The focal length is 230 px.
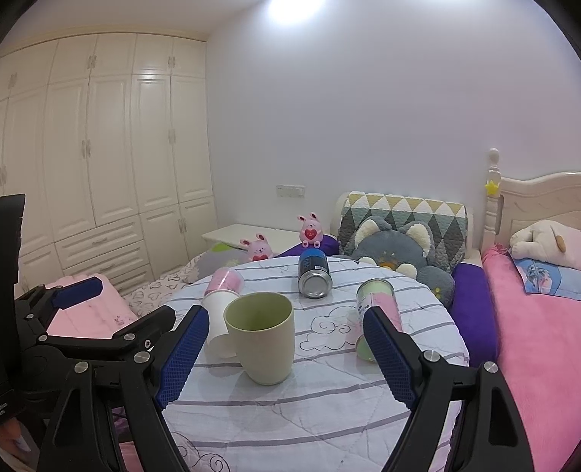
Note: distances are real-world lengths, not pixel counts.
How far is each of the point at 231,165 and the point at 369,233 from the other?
55.26 inches

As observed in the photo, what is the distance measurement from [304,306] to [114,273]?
1.832m

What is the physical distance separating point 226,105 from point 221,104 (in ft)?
0.273

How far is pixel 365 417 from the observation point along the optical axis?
0.617 ft

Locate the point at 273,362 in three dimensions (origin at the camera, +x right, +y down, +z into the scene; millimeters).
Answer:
(-18, 139, 233)

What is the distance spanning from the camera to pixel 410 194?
1142 millimetres

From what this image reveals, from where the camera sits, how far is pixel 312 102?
1.329 metres

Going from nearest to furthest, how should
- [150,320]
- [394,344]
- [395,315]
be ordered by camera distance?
[394,344], [150,320], [395,315]

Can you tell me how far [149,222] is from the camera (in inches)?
68.76

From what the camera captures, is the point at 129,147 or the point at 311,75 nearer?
the point at 311,75

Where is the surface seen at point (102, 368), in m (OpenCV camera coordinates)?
(-0.071, 0.049, 0.056)

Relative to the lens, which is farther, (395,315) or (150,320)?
(395,315)

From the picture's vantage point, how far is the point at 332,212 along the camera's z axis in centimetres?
149.2

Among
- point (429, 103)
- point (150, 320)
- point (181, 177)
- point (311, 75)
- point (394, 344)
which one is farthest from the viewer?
point (181, 177)

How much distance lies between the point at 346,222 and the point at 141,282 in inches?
68.45

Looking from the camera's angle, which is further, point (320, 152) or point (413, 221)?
point (320, 152)

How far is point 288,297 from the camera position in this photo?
45.4cm

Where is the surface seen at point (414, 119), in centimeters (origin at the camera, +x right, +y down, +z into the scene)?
(64.8, -61.5, 100.0)

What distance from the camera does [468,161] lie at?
0.882 meters

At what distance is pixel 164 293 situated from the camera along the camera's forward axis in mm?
1297

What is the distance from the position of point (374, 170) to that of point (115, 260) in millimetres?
1991

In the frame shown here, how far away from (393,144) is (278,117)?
0.828 metres

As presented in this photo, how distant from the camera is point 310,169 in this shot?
4.919 ft
